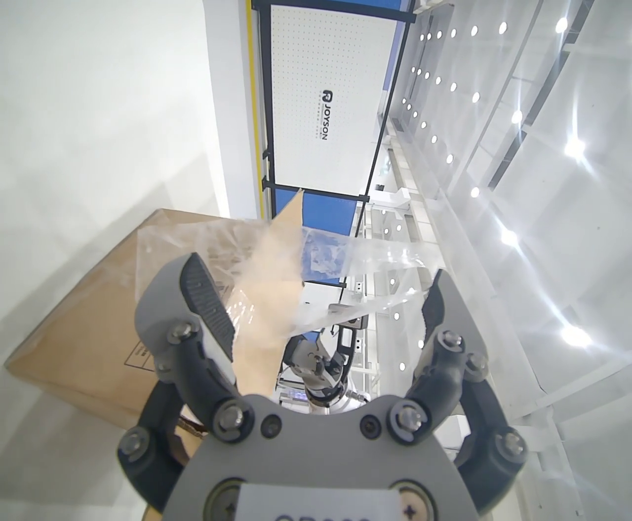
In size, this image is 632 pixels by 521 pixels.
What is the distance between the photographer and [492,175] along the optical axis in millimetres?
4610

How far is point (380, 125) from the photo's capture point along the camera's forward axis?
2099mm

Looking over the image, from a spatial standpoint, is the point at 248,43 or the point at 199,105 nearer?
the point at 199,105

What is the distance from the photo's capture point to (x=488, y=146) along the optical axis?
4683mm

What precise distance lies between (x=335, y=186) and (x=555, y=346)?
3983 mm

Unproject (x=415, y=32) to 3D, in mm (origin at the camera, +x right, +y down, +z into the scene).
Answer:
(2626, -6358, 6125)

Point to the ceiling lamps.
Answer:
(574, 146)

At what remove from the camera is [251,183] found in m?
2.27

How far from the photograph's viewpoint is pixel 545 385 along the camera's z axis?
130.45 inches

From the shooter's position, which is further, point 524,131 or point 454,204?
point 454,204

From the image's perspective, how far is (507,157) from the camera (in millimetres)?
4377

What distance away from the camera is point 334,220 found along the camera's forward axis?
279.9cm

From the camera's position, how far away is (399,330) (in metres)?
5.73

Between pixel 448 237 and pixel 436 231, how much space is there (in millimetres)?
386

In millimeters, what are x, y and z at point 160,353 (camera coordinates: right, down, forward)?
(-54, 31, 77)

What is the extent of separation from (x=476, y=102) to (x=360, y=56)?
15.588 feet

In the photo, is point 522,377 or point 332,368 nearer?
point 332,368

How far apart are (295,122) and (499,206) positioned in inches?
170.72
